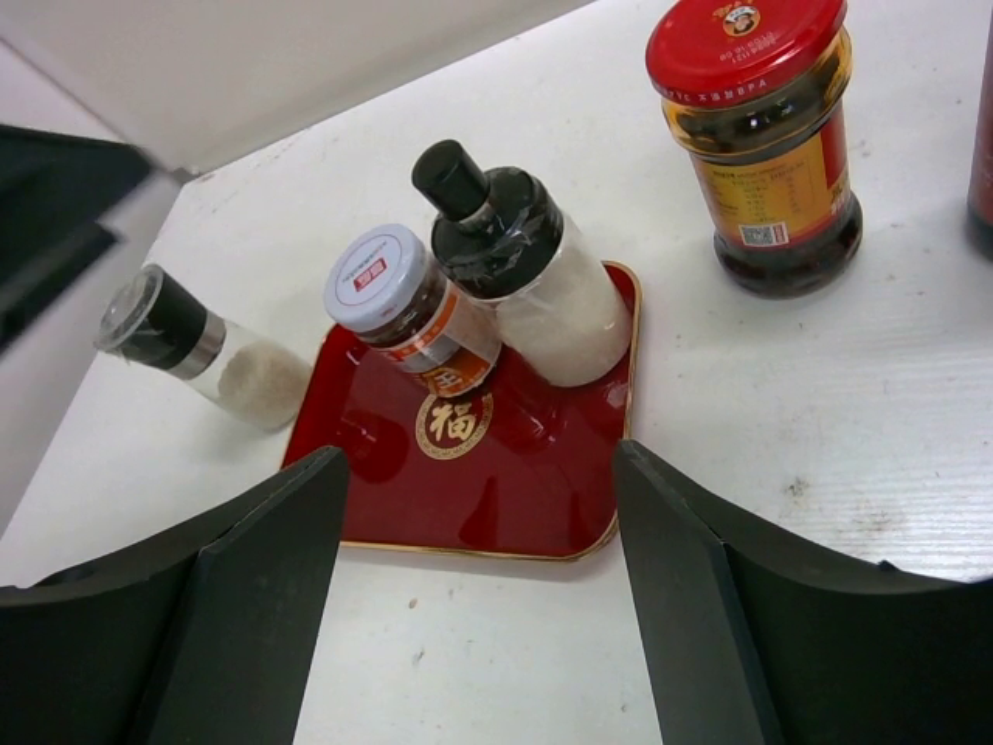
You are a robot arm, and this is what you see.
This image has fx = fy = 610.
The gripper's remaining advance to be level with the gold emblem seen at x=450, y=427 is 13 centimetres.
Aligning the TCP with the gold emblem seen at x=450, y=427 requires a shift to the left.
